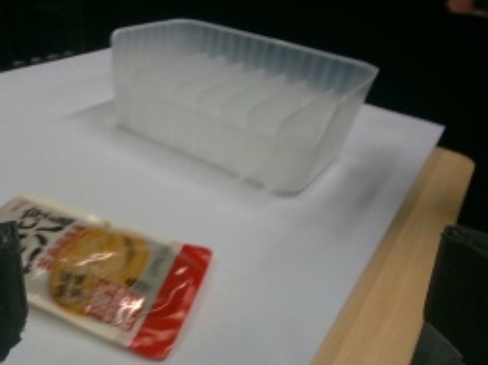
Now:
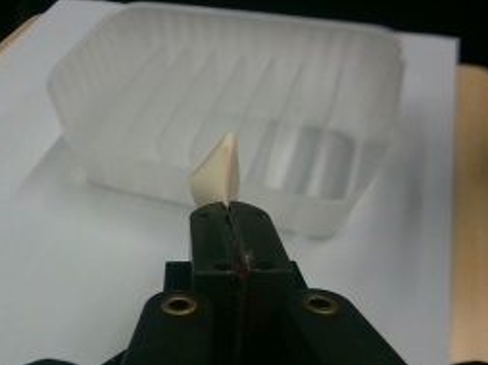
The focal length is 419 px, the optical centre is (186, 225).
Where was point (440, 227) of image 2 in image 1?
[384, 214]
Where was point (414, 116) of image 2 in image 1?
[390, 154]
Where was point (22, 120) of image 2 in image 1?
[83, 87]
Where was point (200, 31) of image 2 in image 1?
[235, 48]
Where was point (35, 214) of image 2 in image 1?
[67, 131]
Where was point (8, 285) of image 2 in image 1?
[28, 159]
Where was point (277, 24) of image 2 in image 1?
[291, 49]
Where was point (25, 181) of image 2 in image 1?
[69, 115]
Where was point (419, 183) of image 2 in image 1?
[378, 188]
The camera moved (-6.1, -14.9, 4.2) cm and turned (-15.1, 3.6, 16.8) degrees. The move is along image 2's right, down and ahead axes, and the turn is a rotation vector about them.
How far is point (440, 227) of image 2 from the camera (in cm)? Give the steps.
In image 1: (384, 214)
Lens distortion: small
With the camera's turn undone = (384, 214) rotated by (15.1, -3.6, -16.8) degrees = (335, 47)
Parallax in y = 47 - 227 = -180 px
Pixels from centre = 47 - 225 = -178 px
Depth = (focal length * move down - pixels from centre * move ahead) / parallax = (419 * (-14.9) - (-178) * 4.2) / (-180) = (-6243.1 - (-747.6)) / (-180) = -5495.5 / (-180) = 30.5 cm
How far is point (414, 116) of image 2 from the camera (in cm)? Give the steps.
In image 1: (390, 154)
Lens distortion: small
With the camera's turn undone = (390, 154) rotated by (15.1, -3.6, -16.8) degrees = (330, -21)
Parallax in y = -21 - 116 = -137 px
Pixels from centre = -21 - 225 = -246 px
Depth = (focal length * move down - pixels from centre * move ahead) / parallax = (419 * (-14.9) - (-246) * 4.2) / (-137) = (-6243.1 - (-1033.2)) / (-137) = -5209.9 / (-137) = 38.0 cm
